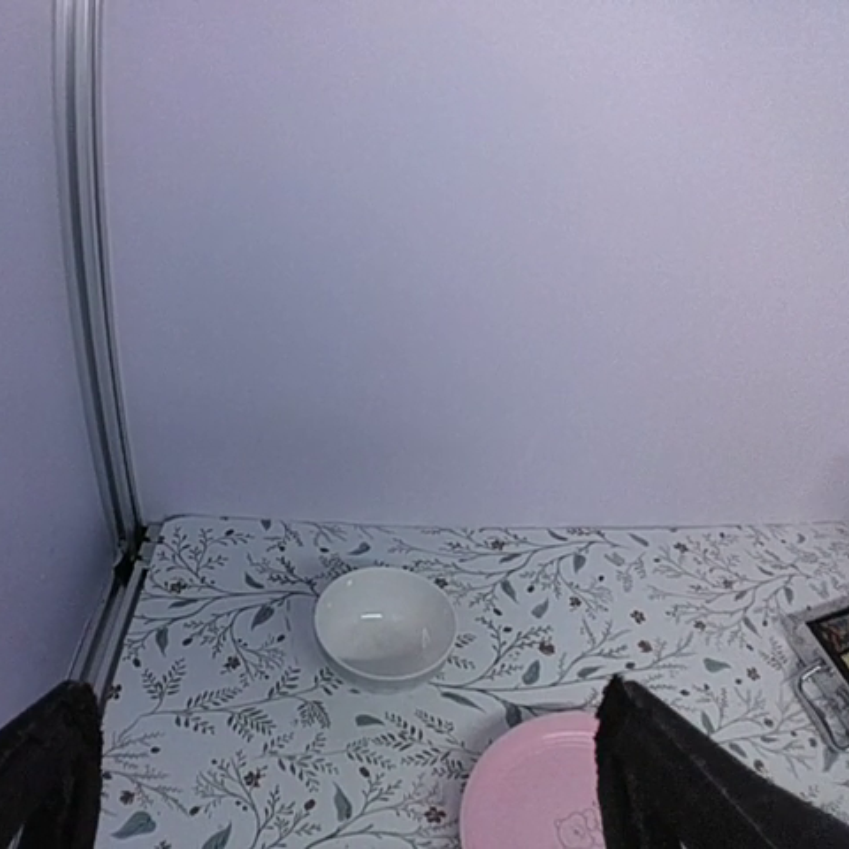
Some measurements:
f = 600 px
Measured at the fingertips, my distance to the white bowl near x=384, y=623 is 43.0 cm.
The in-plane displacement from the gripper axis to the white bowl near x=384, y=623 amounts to 3.1 cm to the right and 29.1 cm down.
